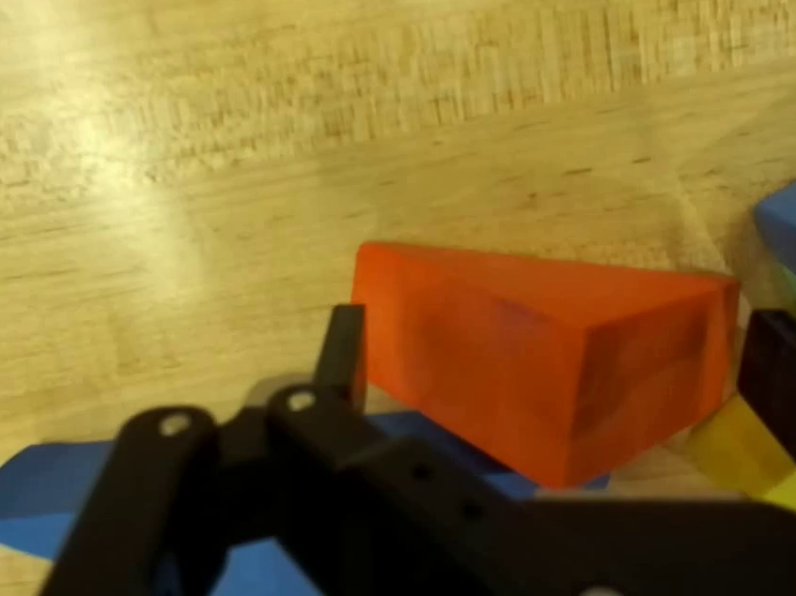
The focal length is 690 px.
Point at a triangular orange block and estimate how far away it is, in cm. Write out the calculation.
Position in the image: (476, 352)
Edge pixels: (529, 479), (550, 260)
Apparent span = √((550 - 529)² + (479 - 260)²) = 220 px
Physical span ≈ 5.6 cm
Distance = focal length · physical span / apparent span = 690 · 5.6 / 220 = 17.6 cm
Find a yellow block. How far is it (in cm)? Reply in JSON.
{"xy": [743, 450], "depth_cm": 17.2}
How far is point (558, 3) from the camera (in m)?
0.172
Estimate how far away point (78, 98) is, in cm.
18.4
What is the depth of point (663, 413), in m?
0.168
